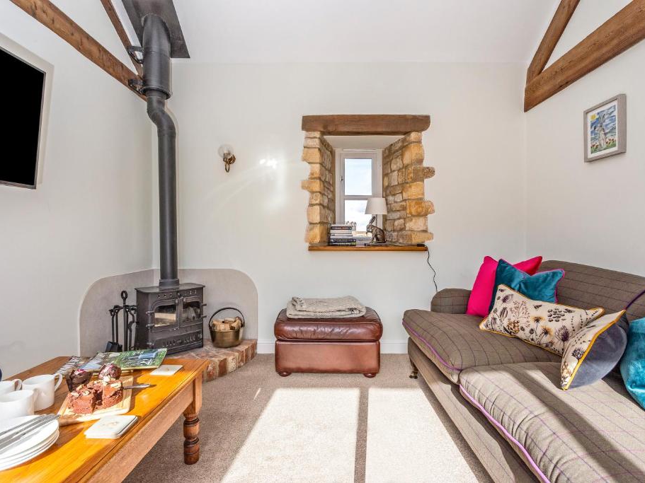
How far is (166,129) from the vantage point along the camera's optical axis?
9.22 feet

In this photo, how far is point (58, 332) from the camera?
218cm

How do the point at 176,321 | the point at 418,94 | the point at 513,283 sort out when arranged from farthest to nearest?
the point at 418,94
the point at 176,321
the point at 513,283

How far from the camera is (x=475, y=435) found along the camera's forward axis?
1.49 metres

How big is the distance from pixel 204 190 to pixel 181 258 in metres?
0.67

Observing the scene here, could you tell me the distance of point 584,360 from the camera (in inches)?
53.4

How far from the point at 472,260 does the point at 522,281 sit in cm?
110

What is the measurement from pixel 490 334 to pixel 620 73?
1.79 m

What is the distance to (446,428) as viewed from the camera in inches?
75.8

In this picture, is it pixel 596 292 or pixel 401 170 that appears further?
pixel 401 170

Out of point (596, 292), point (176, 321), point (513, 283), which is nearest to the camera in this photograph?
point (596, 292)

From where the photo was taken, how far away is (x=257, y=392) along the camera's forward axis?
2.42 meters

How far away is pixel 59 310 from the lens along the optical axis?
86.2 inches

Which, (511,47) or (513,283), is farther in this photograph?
(511,47)

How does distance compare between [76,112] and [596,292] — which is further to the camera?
[76,112]

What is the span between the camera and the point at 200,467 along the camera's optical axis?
162 cm

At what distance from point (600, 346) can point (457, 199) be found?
6.74 feet

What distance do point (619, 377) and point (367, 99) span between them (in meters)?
2.72

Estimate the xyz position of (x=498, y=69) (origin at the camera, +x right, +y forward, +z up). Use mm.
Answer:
(1611, 3218, 1571)

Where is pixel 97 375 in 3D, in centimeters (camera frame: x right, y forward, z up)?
(-100, 159, -60)

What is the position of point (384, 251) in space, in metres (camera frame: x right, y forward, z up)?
(0.57, 3.24, -0.09)

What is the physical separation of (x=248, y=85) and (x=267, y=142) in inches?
21.6

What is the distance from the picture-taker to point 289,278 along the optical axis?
3303 millimetres
